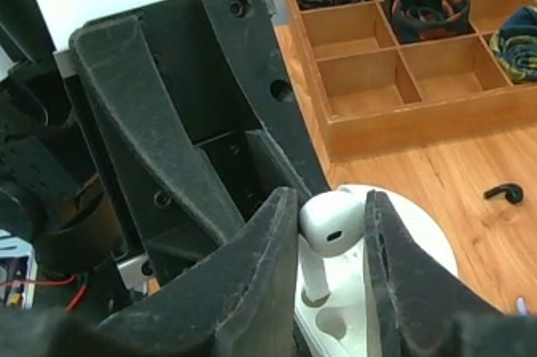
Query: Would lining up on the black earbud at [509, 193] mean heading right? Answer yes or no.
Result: yes
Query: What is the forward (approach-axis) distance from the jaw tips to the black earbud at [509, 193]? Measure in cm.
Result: 21.6 cm
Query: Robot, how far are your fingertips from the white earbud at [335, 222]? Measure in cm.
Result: 0.8 cm
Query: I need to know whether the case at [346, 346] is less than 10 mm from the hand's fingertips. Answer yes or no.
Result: no
